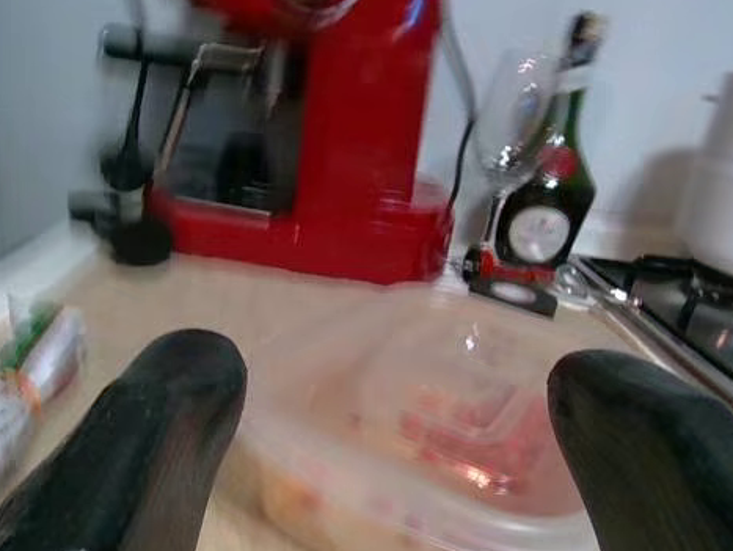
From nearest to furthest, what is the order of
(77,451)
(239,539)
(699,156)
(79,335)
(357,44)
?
(77,451) < (239,539) < (79,335) < (357,44) < (699,156)

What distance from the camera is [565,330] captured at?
513 mm

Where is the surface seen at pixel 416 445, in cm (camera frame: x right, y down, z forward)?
(2.2, 7.6, 28.4)

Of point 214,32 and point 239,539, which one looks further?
point 214,32

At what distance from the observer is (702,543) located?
2.49 inches

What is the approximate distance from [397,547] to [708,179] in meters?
0.504

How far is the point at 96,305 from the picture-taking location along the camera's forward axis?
1.340 ft

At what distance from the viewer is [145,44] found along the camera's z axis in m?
0.550

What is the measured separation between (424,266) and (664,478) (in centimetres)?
48.4

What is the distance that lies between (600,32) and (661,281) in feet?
0.799

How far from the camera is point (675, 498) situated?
0.068 m

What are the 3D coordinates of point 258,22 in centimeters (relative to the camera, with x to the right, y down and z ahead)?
(-8.0, -18.4, 47.4)

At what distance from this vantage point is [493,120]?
593mm

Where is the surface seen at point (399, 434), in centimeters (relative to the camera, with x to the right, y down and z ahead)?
(1.5, 7.2, 28.9)

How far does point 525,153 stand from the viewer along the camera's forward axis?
61.5cm

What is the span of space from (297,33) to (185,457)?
0.456m

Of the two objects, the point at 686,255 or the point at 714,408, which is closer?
the point at 714,408

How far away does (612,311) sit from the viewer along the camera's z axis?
22.40 inches

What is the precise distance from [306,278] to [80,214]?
20.5 centimetres

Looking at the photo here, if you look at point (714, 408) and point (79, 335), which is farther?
point (79, 335)

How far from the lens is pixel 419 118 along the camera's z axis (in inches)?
21.14

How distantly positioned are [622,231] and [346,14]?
435 mm

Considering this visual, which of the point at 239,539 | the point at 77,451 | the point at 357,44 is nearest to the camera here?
the point at 77,451
